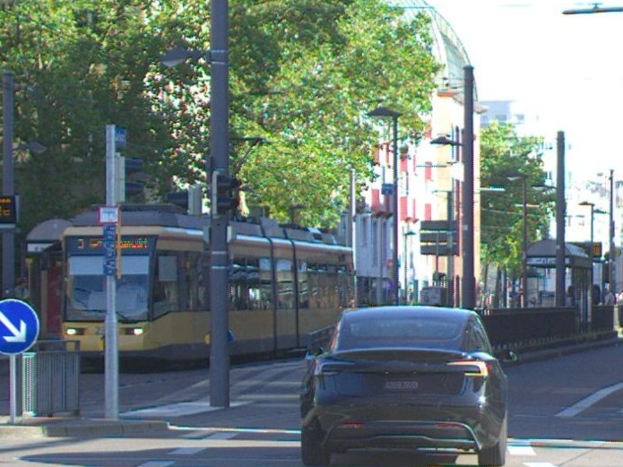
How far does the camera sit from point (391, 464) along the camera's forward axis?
26476mm

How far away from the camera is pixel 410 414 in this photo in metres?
26.2

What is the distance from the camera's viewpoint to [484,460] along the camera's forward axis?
26284 mm

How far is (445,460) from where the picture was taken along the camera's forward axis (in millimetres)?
26224
